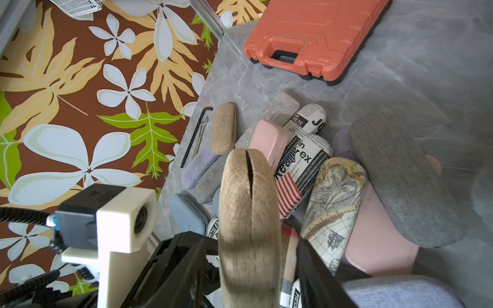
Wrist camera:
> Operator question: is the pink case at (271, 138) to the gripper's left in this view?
No.
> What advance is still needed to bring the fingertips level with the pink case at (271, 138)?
21.5 centimetres.
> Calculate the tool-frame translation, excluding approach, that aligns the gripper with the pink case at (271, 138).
Right: 4.2 centimetres / down: 2.3 centimetres.
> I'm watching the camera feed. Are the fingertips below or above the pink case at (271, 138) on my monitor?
Below.
